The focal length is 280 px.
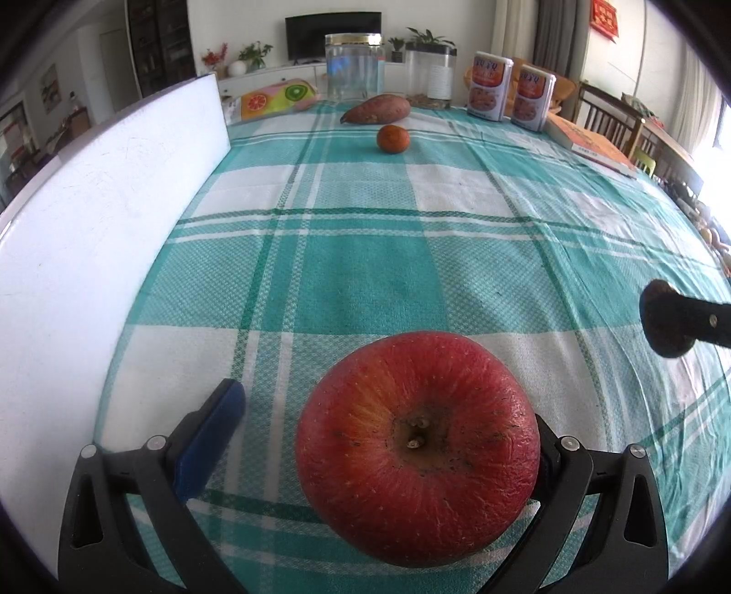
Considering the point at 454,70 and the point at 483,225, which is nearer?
the point at 483,225

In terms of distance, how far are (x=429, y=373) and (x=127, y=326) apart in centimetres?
16.9

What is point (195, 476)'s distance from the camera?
0.062 m

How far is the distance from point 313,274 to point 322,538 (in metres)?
0.125

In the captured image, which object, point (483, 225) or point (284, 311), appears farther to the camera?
point (483, 225)

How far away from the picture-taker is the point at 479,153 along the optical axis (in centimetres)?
25.6

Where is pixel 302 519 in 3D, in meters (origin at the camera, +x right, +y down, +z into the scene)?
(-0.022, 0.080, 0.080)

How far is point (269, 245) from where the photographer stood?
16.3cm

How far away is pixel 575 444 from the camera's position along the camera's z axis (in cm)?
6.3

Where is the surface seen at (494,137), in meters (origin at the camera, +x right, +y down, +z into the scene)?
(0.174, -0.218, 0.296)

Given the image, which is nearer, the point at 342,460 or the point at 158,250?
the point at 342,460

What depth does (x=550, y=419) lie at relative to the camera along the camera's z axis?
0.098 m

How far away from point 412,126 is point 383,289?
0.266 metres

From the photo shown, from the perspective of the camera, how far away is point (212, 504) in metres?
0.079

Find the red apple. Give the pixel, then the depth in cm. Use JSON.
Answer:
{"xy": [417, 457], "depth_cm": 6.3}

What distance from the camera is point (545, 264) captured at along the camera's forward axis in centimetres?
15.5

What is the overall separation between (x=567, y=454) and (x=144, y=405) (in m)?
0.174

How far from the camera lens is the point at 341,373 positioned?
7.4 cm
